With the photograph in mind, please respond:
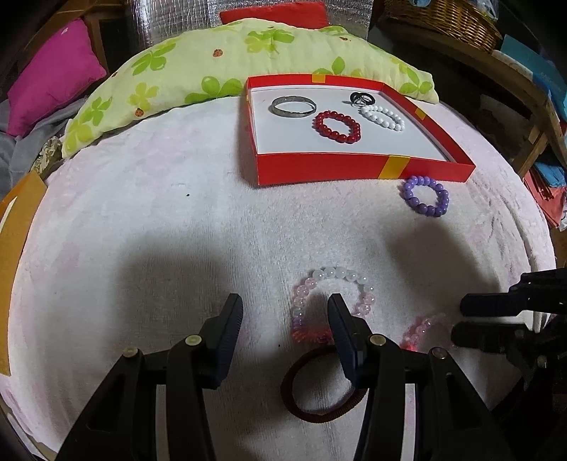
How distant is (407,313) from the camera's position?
0.125 metres

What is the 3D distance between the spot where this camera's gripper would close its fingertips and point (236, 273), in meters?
0.036

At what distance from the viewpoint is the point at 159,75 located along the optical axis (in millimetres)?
246

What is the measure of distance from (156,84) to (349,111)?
32.6cm

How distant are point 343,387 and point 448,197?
0.667 feet

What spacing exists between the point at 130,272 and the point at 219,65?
0.351m

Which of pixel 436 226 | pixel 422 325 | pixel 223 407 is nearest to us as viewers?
pixel 223 407

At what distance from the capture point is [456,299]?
0.127 metres

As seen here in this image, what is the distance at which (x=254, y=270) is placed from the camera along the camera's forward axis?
143 millimetres

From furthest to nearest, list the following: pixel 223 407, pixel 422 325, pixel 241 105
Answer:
pixel 241 105, pixel 422 325, pixel 223 407

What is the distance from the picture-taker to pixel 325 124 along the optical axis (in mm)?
234

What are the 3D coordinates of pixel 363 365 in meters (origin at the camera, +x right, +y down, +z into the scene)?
(0.031, 0.047, 0.070)

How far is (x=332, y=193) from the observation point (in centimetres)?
17.9

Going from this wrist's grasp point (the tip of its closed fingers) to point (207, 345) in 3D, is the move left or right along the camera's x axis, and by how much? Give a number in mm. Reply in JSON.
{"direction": "left", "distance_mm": 30}

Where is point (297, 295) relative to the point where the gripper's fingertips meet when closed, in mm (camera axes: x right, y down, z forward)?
(9, -2, 3)

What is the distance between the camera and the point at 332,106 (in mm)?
266

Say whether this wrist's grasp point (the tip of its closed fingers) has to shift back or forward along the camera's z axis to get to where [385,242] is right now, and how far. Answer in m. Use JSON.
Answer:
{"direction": "forward", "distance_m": 0.023}

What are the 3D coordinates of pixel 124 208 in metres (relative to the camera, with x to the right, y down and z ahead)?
(-0.157, -0.035, 0.172)

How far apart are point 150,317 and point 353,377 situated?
12.8 centimetres

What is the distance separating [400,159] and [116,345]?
27.5 centimetres

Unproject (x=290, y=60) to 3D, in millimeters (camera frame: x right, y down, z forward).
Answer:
(12, -330, 289)

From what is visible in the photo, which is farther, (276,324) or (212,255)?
(212,255)

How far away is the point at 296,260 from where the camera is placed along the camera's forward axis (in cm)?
14.7

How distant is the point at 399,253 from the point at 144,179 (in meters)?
0.254

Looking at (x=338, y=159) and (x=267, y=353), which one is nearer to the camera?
(x=267, y=353)

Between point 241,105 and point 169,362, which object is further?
point 241,105

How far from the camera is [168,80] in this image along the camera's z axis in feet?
0.839
